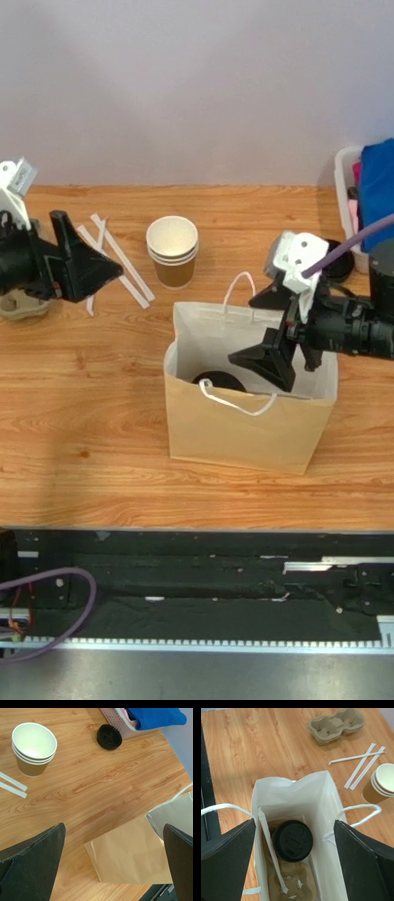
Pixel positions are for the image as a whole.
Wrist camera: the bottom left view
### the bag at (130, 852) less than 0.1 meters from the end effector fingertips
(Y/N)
N.

